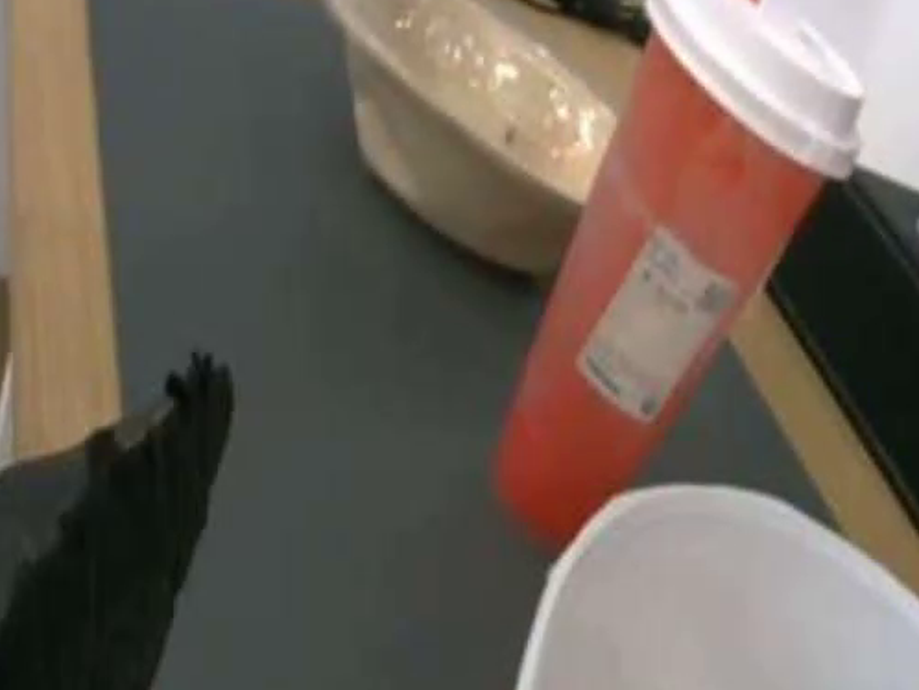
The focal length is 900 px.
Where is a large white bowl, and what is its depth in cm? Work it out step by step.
Pixel: (419, 34)
Endpoints: (388, 187), (503, 24)
Span in the image = √((503 - 388)² + (187 - 24)²) = 199 px
True span ≈ 12.6 cm
Depth = focal length × true span / span in the image = 900 × 12.6 / 199 = 57.0 cm
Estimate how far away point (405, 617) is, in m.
0.346
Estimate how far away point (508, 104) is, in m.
0.571
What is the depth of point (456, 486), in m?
0.403
